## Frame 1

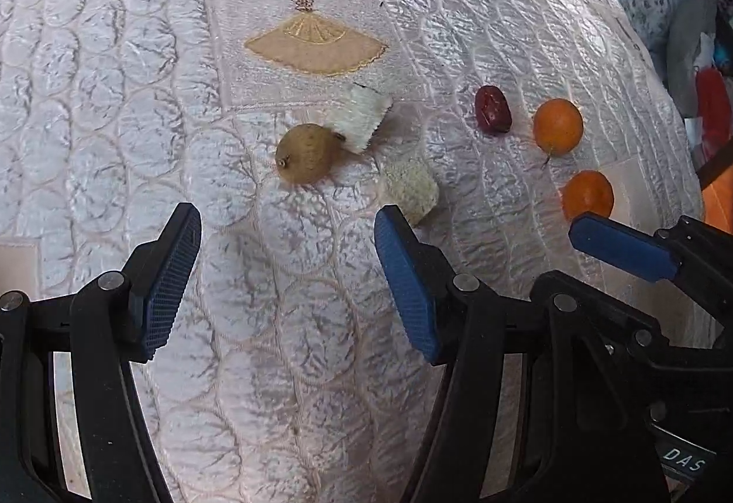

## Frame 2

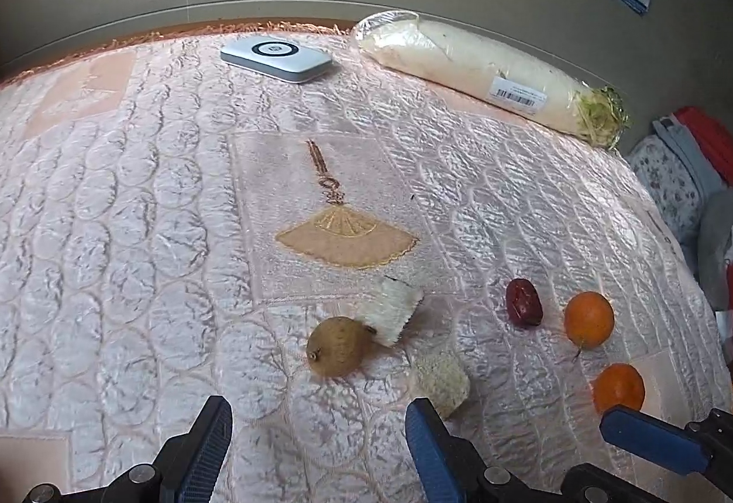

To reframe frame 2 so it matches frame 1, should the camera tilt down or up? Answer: down
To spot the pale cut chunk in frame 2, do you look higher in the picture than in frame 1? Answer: no
